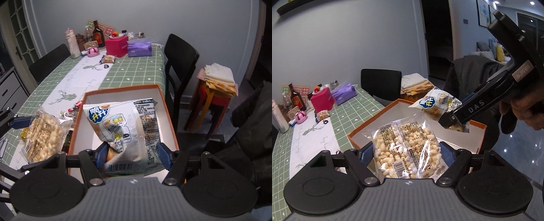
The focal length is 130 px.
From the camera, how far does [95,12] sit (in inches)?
29.59

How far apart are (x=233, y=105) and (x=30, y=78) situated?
314.5 cm

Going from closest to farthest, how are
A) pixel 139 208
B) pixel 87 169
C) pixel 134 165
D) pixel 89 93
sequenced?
pixel 139 208 → pixel 87 169 → pixel 134 165 → pixel 89 93

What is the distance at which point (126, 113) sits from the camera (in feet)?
0.420

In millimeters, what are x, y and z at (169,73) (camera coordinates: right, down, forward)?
(244, -290, 830)

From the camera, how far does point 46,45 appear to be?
1.010 metres

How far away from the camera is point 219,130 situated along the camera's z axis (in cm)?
114.5

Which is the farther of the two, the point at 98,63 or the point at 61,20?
the point at 61,20

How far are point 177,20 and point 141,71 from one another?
1.922ft

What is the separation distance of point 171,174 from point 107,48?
33.06 inches

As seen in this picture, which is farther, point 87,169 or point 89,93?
point 89,93

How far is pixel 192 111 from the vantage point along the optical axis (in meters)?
1.041

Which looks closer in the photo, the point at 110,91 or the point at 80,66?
the point at 110,91

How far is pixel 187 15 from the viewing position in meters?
0.670

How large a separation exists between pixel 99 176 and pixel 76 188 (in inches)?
0.67

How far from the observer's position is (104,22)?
32.46 inches

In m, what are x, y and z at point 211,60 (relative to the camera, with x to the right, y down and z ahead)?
(0.695, -0.482, 0.907)

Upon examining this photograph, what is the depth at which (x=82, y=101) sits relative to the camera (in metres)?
0.327

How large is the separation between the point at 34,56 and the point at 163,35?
168.8cm

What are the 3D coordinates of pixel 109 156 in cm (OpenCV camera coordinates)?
(-2.5, 4.2, 12.2)

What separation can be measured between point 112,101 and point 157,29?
80.1 centimetres

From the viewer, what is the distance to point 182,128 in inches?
47.01

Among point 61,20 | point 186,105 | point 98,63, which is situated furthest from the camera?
point 186,105
